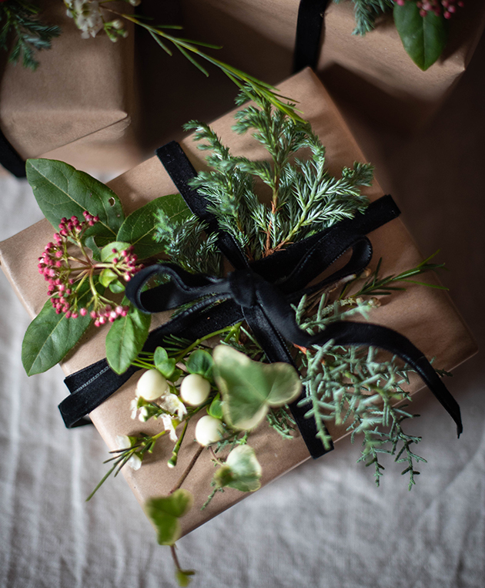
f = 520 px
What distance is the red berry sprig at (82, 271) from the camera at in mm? The depth is 284 mm.
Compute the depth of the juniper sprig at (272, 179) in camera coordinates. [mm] 266 mm, roughly.
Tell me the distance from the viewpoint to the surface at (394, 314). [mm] Estimated at 295 mm.
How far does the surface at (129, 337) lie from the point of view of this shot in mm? Roughly 269 mm.
